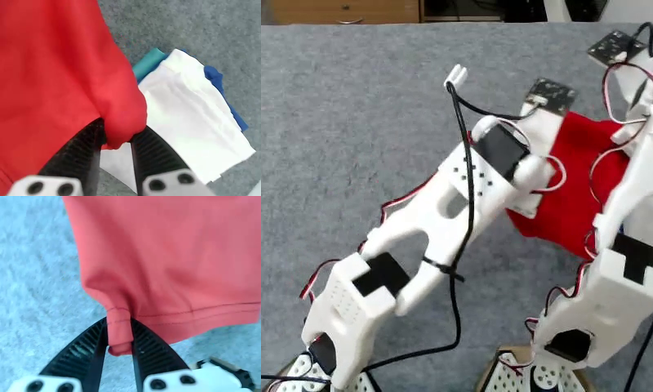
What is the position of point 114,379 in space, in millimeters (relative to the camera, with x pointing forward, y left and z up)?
(259, 16, -121)

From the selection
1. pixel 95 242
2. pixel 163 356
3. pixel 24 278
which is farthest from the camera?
pixel 24 278

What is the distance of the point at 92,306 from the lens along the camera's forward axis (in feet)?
0.80

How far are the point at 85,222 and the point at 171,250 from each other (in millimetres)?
79

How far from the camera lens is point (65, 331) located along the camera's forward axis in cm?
24.6

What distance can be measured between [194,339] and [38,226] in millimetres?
248

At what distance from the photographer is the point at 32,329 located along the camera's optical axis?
0.798 ft

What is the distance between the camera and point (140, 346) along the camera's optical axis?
0.10m

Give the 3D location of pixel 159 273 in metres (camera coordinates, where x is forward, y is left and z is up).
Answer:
(0.171, -0.032, 0.018)

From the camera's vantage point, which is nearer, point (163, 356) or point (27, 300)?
point (163, 356)

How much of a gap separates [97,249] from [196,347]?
0.19 meters

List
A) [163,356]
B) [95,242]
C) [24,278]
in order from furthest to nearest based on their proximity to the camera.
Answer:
[24,278] → [95,242] → [163,356]

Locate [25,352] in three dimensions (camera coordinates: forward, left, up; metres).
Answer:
(0.247, 0.133, -0.079)

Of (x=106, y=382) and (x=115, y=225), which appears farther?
(x=106, y=382)

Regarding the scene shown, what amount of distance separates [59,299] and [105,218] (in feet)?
0.43

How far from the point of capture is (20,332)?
0.24 m

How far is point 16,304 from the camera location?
0.782ft

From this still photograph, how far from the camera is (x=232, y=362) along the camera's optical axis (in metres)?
0.26

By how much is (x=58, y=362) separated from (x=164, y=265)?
0.398 ft

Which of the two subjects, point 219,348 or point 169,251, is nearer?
point 169,251

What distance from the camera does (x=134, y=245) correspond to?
165mm

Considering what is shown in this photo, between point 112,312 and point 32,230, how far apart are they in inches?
6.77

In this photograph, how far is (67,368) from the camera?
85mm
